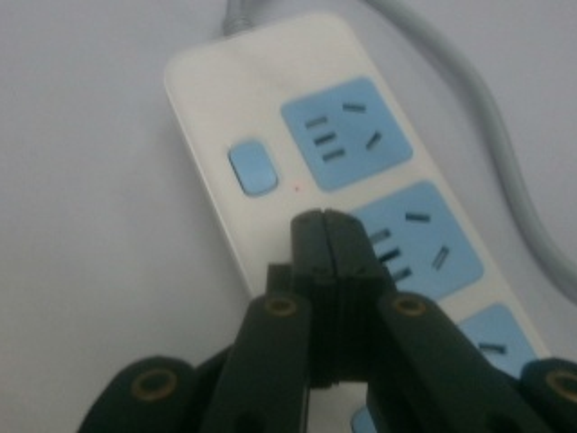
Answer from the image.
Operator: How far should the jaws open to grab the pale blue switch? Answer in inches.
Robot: 0.5 inches.
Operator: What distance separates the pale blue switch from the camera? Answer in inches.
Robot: 4.8 inches.
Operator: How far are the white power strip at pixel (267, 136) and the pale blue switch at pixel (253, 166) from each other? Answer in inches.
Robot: 0.5 inches.
